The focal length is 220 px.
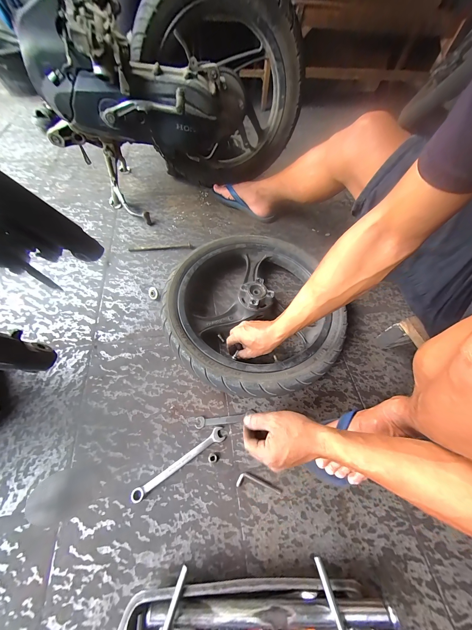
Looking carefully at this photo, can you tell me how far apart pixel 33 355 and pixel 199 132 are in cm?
63.8

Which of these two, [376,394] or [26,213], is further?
[376,394]

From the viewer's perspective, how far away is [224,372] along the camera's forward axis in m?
0.436

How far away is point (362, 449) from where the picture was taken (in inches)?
11.40

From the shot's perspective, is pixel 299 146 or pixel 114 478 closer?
pixel 114 478

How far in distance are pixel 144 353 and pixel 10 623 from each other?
415 mm

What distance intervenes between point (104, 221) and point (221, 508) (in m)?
0.858

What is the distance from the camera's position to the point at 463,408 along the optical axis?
0.167m

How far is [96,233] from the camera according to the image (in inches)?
28.08

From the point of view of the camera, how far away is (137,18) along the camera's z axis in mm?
508

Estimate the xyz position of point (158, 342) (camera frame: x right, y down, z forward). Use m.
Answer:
(-0.190, 0.067, 0.539)

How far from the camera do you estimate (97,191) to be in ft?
2.744

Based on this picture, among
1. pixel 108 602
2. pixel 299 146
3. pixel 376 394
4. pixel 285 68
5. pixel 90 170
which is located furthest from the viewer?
pixel 299 146

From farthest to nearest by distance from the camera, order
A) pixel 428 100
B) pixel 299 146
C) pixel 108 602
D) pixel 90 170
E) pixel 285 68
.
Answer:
1. pixel 299 146
2. pixel 428 100
3. pixel 90 170
4. pixel 285 68
5. pixel 108 602

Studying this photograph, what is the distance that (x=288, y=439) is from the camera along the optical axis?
318 millimetres

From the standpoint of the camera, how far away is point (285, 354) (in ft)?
1.767

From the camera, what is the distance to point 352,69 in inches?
49.13

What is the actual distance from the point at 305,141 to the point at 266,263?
131.6 centimetres

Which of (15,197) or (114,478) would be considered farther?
(114,478)

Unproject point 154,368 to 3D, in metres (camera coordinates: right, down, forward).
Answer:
(-0.186, 0.122, 0.504)

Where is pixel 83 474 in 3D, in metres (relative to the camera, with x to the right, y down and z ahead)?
(-0.277, 0.288, 0.400)

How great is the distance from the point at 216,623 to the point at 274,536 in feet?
0.405

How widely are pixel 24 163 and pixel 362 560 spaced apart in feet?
5.254
